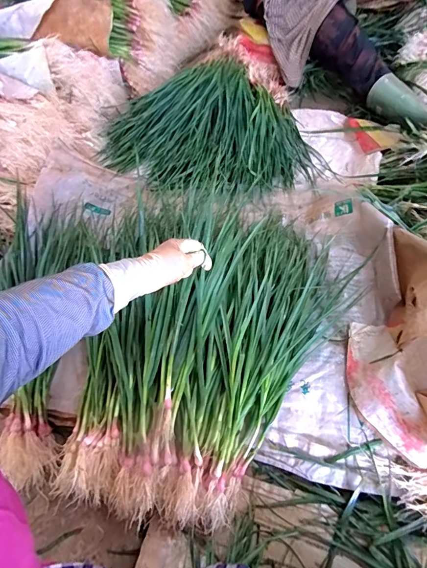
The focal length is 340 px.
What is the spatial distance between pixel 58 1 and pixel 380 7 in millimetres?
1445

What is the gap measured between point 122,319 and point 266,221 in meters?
0.467

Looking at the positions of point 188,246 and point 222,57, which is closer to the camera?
point 188,246

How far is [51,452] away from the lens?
644mm

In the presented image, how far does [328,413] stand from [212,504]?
26.5cm

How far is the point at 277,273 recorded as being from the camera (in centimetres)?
73.9

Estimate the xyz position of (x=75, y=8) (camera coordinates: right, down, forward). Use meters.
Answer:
(-0.474, -0.946, 1.160)

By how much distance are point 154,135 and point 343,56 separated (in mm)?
717

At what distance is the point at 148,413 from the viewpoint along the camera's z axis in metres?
0.583

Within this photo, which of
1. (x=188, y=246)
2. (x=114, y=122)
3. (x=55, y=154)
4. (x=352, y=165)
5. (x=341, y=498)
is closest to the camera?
(x=188, y=246)

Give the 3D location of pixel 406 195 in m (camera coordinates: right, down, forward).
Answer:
(0.485, -0.222, 0.850)

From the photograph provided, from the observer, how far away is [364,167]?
101.3cm

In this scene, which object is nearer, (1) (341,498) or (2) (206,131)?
(1) (341,498)

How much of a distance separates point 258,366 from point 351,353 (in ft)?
0.678

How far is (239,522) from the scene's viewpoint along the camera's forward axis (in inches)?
22.35

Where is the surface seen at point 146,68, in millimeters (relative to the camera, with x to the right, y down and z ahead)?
(-250, -803, 1257)

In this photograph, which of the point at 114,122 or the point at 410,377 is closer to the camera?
the point at 410,377

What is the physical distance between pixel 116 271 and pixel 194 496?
36.9 centimetres

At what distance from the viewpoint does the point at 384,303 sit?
736mm

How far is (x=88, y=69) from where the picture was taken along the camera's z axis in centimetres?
104.5

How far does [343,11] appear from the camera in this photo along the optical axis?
1183 mm

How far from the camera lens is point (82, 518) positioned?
606 millimetres

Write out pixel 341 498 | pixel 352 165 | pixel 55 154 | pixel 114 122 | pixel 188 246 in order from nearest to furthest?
pixel 188 246 → pixel 341 498 → pixel 55 154 → pixel 352 165 → pixel 114 122
